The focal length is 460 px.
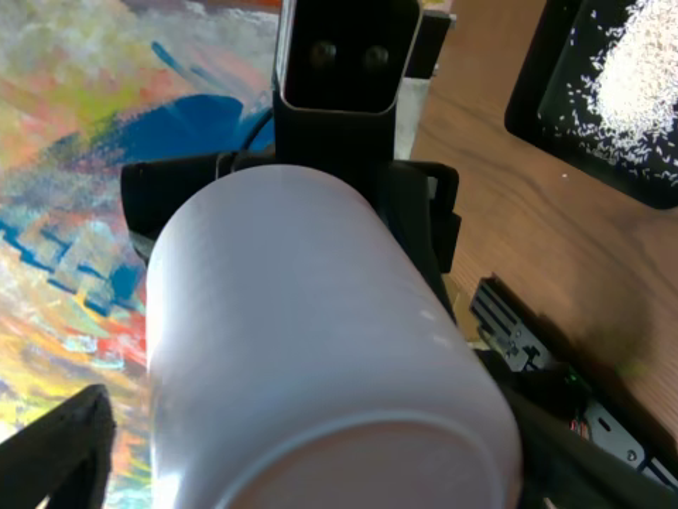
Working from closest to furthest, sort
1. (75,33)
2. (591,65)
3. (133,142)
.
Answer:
1. (591,65)
2. (75,33)
3. (133,142)

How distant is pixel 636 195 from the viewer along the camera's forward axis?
1.630 feet

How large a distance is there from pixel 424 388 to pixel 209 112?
83.3cm

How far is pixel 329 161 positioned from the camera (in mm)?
177

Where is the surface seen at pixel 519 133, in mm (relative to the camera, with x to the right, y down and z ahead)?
(235, -159, 626)

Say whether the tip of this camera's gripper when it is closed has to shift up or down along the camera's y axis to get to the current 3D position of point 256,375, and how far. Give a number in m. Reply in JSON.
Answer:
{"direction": "up", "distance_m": 0.017}

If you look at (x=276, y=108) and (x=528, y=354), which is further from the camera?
(x=528, y=354)

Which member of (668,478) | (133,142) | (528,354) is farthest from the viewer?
(133,142)

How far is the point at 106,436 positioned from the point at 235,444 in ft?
0.146

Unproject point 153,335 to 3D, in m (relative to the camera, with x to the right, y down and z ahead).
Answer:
(-0.039, 0.017, 0.093)

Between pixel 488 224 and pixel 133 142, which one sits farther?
pixel 133 142

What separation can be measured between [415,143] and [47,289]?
0.815m

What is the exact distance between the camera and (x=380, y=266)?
89 mm

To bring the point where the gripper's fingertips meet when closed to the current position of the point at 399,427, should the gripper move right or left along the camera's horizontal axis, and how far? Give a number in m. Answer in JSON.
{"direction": "right", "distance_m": 0.018}

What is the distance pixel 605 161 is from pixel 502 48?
0.266m

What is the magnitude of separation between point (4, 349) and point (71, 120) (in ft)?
1.830

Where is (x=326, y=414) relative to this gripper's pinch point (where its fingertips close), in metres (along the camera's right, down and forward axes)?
(0.008, -0.013, -0.035)

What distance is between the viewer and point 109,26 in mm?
699

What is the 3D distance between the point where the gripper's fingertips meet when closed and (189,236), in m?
0.047

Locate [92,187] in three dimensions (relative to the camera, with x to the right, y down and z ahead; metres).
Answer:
(-0.463, -0.126, 0.817)

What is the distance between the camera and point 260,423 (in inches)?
2.36

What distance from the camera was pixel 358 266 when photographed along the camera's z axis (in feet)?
0.283

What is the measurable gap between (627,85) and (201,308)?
0.569 m

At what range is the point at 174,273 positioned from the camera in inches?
3.87

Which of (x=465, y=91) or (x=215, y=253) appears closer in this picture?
(x=215, y=253)

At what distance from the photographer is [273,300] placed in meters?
0.076

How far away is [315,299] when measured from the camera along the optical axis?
0.248ft
